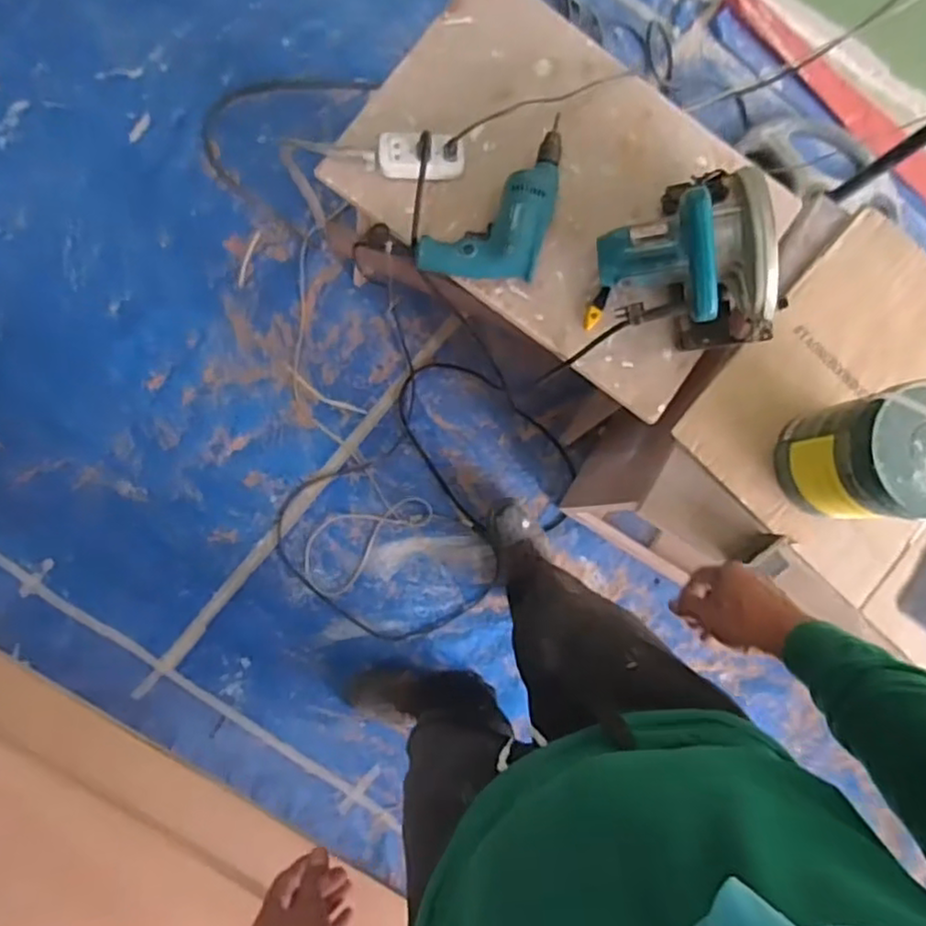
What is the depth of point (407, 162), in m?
0.93
